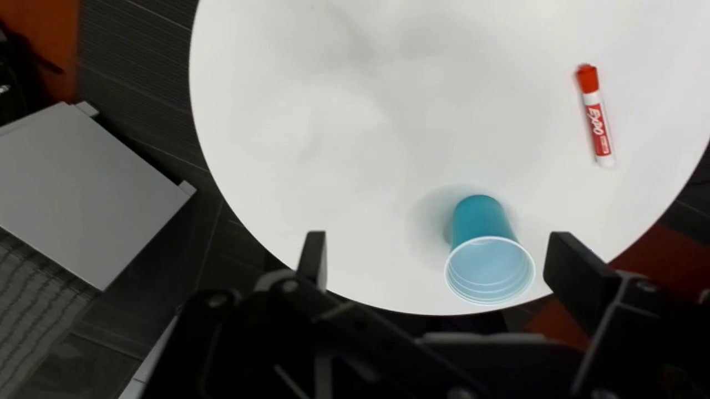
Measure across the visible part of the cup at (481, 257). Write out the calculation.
Actual size ≈ 12.4 cm
Opposite edges: (454, 211), (506, 300)
Size in pixels = √((506 − 454)² + (300 − 211)²) = 103 px
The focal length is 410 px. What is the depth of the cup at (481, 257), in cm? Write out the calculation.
Depth = focal length × actual size / size in pixels = 410 × 12.4 / 103 = 49.4 cm
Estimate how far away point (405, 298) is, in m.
0.64
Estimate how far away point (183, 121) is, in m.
1.34
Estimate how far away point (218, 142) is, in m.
0.54
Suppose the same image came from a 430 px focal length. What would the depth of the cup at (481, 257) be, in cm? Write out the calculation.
Depth = focal length × actual size / size in pixels = 430 × 12.4 / 103 = 51.8 cm
